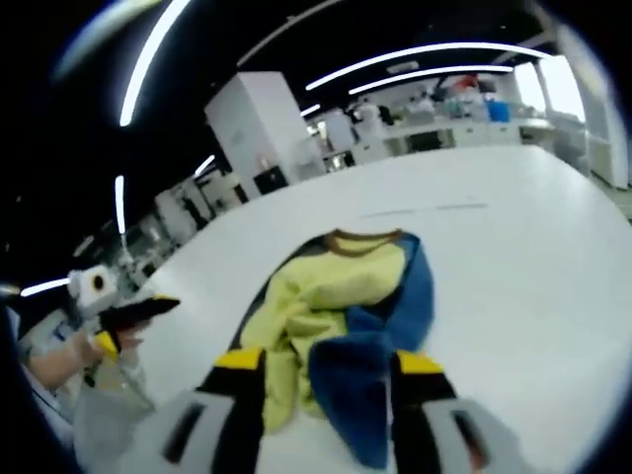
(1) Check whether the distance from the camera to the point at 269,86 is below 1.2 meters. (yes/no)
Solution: no
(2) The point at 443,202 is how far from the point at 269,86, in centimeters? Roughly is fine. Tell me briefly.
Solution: The distance from the point at 269,86 to the point at 443,202 is 331 centimeters.
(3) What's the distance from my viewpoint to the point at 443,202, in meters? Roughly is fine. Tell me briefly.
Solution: The point at 443,202 sits 0.37 meters from the camera.
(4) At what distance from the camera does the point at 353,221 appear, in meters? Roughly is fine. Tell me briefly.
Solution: Looking through the camera, the point at 353,221 is about 0.46 meters away.
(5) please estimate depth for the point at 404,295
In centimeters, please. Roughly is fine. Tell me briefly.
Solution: Seen from the camera, the point at 404,295 lies at a depth of 21 centimeters.
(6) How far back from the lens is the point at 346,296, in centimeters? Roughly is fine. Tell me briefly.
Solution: The camera is separated from the point at 346,296 by 21 centimeters.
